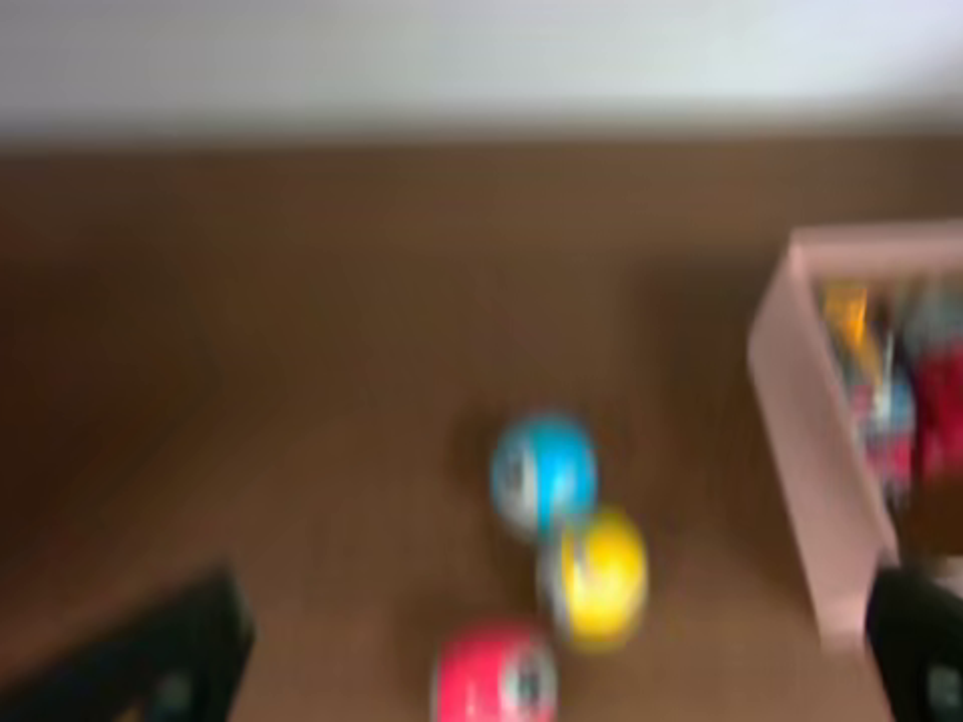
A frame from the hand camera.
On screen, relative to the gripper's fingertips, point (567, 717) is lower.
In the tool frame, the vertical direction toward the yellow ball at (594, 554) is down.
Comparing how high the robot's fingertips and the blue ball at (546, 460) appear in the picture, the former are lower.
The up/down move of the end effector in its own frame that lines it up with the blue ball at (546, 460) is 12.3 cm down.
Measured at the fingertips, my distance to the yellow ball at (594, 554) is 22.7 cm.
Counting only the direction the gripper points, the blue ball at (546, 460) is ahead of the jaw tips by 21.2 cm.
